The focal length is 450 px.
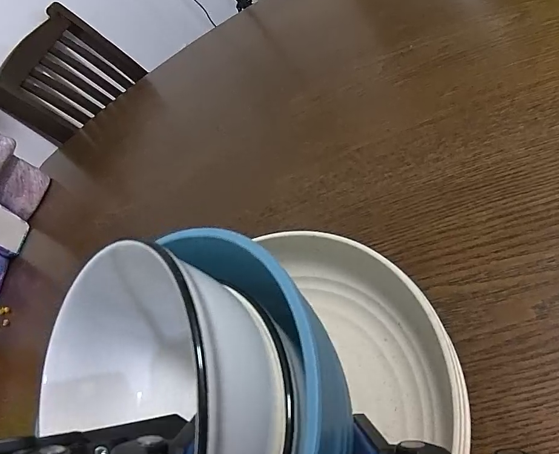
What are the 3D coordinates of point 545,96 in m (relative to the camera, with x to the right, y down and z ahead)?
(0.160, -0.088, 0.236)

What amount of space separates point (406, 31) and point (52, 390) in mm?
368

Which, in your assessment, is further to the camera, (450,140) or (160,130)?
(160,130)

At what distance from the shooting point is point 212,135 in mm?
434

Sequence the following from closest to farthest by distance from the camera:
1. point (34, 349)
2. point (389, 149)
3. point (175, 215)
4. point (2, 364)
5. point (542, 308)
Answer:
point (542, 308) < point (389, 149) < point (175, 215) < point (34, 349) < point (2, 364)

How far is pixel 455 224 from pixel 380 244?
1.70 inches

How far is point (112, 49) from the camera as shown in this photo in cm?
112.9

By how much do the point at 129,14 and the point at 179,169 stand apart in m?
1.208

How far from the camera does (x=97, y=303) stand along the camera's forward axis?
15.1 cm

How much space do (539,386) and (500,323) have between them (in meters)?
0.034

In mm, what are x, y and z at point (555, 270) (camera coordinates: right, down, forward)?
(125, 14, 178)

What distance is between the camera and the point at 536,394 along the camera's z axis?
152 mm

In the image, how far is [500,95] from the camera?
256 millimetres

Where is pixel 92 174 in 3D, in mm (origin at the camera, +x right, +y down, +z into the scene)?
(-259, -82, 594)

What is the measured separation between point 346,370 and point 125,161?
439 mm

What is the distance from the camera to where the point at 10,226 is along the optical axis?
62.9cm

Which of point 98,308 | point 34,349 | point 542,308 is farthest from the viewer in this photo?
point 34,349

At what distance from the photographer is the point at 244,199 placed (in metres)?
0.338

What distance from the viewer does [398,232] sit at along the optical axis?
9.47 inches

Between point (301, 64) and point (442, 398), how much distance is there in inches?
13.94

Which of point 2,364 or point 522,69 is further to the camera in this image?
point 2,364

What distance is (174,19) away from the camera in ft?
5.137

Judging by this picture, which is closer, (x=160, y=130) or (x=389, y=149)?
(x=389, y=149)
